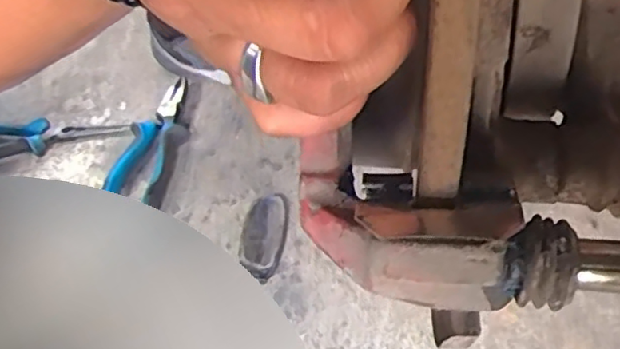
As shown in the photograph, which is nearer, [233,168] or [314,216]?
[314,216]

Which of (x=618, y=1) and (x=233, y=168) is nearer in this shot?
(x=618, y=1)

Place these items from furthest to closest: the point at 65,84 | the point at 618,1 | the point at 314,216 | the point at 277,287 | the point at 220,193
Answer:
the point at 65,84, the point at 220,193, the point at 277,287, the point at 618,1, the point at 314,216

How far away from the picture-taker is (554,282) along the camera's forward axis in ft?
0.509

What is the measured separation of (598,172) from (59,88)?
690mm

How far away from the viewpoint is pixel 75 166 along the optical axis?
25.77 inches

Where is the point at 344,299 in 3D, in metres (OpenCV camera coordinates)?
(0.029, 0.104, 0.519)

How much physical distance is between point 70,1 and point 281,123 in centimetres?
11.1

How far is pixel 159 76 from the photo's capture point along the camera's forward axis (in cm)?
75.2

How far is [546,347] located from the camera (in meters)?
0.473

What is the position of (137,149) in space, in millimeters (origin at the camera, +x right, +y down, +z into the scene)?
(-177, -25, 640)

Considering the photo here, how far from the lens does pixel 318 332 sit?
49.7 cm

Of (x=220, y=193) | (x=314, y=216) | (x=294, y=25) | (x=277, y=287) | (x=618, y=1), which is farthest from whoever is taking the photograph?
(x=220, y=193)

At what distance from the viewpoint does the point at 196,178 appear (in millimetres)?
632

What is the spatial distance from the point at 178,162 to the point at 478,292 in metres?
0.516

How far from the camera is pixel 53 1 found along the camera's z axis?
22.9cm

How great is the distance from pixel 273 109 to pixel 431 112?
0.046 m

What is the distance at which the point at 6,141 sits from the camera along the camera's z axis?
0.678 m

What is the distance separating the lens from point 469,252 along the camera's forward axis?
15.5 cm

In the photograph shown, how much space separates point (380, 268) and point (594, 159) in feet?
0.266

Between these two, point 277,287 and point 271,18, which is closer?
point 271,18

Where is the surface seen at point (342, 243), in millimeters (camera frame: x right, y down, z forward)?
(9, 20, 179)

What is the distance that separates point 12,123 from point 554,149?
2.095ft
